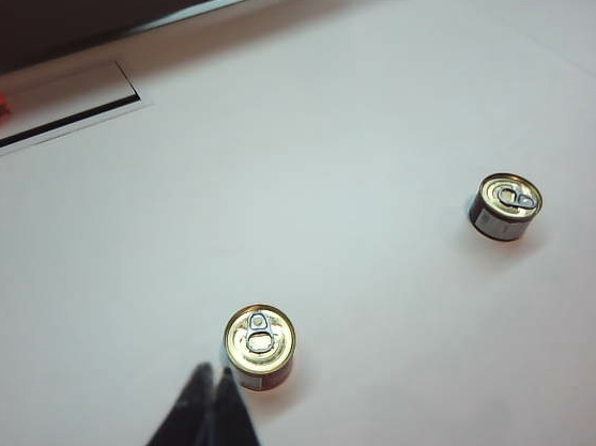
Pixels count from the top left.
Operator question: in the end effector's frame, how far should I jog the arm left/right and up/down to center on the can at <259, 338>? right 0.5 centimeters, down 19.2 centimeters
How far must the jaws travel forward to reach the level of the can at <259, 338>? 19.8 centimeters
